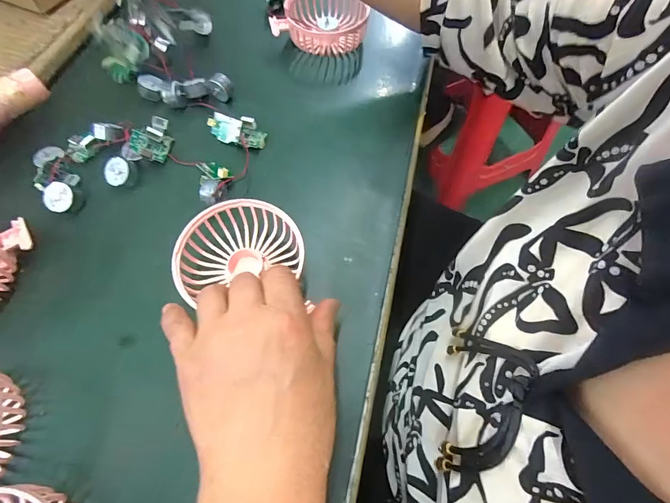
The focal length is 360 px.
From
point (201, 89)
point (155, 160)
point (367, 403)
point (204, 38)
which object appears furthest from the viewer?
point (204, 38)

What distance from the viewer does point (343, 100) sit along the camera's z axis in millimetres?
389

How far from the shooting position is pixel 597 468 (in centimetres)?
15.8

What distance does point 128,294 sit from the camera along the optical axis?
10.73 inches

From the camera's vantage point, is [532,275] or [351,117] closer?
[532,275]

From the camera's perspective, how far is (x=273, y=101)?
37.9 cm

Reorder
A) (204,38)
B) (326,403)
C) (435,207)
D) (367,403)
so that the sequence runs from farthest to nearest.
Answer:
(435,207)
(204,38)
(367,403)
(326,403)

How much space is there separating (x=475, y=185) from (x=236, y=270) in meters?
0.950

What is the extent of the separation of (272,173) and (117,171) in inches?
5.14

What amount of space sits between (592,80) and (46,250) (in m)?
0.424

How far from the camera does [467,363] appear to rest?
11.16 inches

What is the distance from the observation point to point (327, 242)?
0.970 feet

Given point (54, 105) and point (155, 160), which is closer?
point (155, 160)

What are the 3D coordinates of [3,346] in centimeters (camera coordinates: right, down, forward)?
(-23.7, 6.8, 25.7)

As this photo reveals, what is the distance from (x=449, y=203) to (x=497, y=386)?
3.040ft

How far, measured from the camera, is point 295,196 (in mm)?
323

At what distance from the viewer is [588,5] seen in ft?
0.734

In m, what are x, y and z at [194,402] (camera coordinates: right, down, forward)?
(-0.069, 0.074, 0.177)

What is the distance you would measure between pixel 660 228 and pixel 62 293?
375 mm

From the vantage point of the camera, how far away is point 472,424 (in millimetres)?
249

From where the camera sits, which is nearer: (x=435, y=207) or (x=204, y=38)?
(x=204, y=38)

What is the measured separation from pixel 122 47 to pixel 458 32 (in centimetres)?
30.0

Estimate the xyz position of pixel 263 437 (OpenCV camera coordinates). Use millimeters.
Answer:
(-33, 86, 166)
